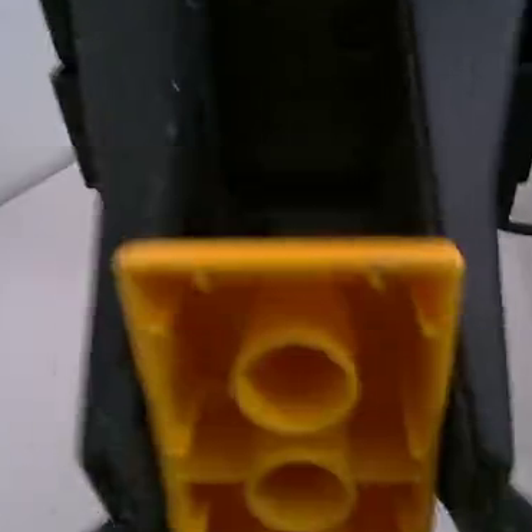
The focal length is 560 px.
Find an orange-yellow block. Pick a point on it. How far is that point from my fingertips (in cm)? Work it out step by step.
Where the fingertips would meet: at (323, 492), depth: about 9.5 cm
Orange-yellow block: at (294, 356), depth: about 6.5 cm
Ahead = object depth - fingertip depth = 6.5 - 9.5 = -3.0 cm
Right of the fingertips: about -0.3 cm
Down from the fingertips: about -2.7 cm
Distance = sqrt(ahead^2 + right^2 + down^2) = sqrt((-3.0)^2 + (-0.3)^2 + (-2.7)^2) = 4.0 cm
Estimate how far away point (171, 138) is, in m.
0.074
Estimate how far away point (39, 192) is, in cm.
67.6
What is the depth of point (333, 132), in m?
0.116
